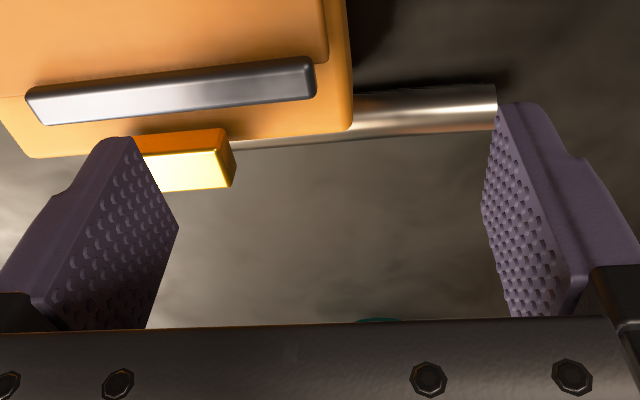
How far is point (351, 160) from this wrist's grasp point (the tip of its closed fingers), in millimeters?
115

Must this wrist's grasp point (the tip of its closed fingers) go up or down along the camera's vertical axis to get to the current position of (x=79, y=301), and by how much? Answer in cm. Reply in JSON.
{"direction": "down", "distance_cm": 2.9}

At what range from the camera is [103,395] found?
64 millimetres

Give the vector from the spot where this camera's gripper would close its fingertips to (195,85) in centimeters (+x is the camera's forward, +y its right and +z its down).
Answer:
(1.6, -3.9, -2.9)

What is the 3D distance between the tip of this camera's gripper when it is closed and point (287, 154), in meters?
0.114

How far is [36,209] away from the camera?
0.282 meters

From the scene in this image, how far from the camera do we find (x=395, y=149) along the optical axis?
0.238m

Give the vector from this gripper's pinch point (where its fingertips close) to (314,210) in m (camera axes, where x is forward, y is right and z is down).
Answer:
(0.141, -0.002, 0.014)

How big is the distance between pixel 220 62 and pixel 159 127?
0.148 ft

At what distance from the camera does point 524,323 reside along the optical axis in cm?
6.4

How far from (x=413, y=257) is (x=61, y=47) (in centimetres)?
22.7

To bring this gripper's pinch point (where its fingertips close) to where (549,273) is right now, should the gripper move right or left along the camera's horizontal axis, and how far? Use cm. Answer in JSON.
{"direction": "right", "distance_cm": 4.4}

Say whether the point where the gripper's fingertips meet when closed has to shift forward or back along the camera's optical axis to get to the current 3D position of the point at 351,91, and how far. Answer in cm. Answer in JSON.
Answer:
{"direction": "forward", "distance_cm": 4.7}

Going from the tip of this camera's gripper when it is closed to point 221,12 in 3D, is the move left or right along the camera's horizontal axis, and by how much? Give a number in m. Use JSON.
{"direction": "left", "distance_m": 0.028}

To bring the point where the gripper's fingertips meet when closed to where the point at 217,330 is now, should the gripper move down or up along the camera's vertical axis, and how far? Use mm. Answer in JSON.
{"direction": "down", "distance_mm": 27}

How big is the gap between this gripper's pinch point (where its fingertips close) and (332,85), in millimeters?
46

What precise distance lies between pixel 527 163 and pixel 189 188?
0.123 metres

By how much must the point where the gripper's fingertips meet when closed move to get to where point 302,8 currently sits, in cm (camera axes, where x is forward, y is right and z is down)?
(0.5, -0.4, -4.9)

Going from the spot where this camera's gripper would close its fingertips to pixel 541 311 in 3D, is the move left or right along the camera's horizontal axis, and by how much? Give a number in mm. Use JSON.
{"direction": "right", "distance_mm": 45}

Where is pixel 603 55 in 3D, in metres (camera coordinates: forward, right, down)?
(0.197, 0.122, -0.062)
